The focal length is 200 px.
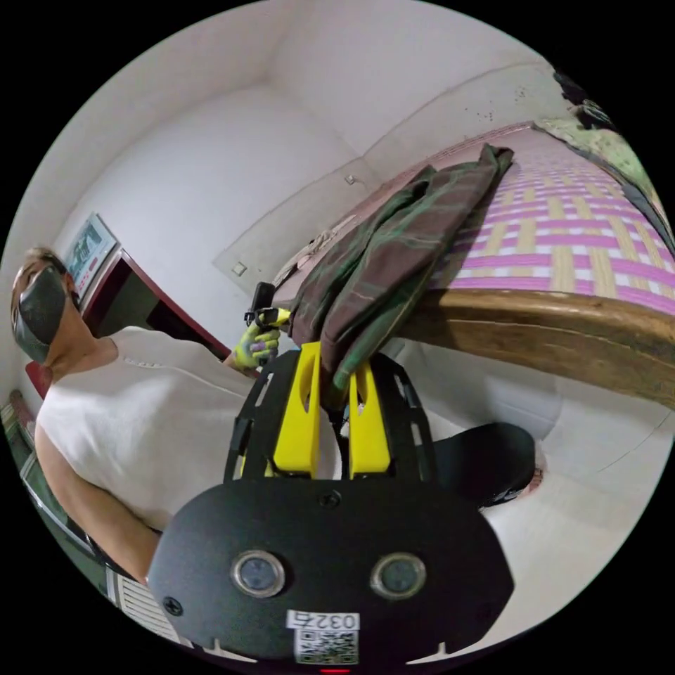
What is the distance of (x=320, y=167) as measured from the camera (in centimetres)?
148.9

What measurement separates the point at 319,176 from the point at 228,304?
59.08 inches

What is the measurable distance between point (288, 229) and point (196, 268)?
852 millimetres

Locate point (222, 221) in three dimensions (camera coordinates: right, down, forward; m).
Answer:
(-0.939, -1.028, 1.289)

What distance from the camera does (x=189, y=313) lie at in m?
1.35

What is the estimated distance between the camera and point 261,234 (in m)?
1.46

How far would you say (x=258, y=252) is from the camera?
58.42 inches

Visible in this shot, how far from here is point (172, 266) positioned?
1.20 meters

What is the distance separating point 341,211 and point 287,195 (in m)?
0.55

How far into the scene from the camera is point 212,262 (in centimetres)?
134.5

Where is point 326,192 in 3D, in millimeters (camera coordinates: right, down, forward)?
(-90, -1484, 1584)

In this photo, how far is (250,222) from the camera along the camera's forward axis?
1.39 meters

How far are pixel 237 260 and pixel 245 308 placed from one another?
40.9cm

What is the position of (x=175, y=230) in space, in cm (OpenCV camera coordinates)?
(-131.7, -93.8, 113.4)

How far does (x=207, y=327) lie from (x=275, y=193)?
1310 mm

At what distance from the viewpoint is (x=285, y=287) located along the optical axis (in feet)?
3.66

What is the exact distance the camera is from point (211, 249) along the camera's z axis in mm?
1315

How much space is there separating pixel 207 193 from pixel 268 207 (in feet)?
1.88
